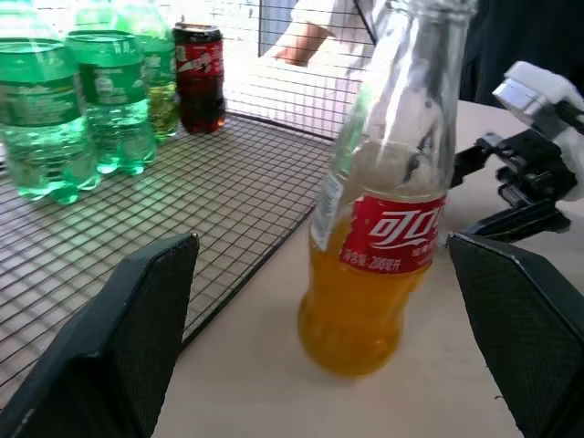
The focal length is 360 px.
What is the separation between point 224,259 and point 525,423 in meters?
0.21

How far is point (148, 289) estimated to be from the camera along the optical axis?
0.07 m

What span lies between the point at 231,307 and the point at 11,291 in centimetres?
13.8

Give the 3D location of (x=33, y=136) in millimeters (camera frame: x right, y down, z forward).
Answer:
(-197, -64, 270)

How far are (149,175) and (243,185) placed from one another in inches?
3.60

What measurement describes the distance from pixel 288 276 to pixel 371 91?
0.15 meters

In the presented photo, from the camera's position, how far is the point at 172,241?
0.290ft

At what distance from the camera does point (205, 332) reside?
210 mm

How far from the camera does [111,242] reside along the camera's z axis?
26.7cm

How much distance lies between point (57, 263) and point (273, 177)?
0.650 feet

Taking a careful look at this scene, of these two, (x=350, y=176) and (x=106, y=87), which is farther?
(x=106, y=87)

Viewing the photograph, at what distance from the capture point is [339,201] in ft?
0.51

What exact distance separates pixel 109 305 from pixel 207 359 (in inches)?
5.77

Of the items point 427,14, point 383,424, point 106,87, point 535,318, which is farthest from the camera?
point 106,87

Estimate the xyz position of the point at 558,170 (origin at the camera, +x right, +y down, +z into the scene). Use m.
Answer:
(0.181, -0.034, 0.243)

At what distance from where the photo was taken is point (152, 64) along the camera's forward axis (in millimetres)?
354

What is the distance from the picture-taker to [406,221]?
148 mm

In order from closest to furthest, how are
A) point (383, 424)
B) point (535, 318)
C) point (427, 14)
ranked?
point (535, 318), point (427, 14), point (383, 424)

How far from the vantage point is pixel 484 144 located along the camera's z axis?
280mm

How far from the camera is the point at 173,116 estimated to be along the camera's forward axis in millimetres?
407

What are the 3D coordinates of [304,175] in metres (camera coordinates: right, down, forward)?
(0.012, -0.046, 0.370)

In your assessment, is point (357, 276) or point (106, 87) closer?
point (357, 276)

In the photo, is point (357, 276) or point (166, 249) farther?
point (357, 276)
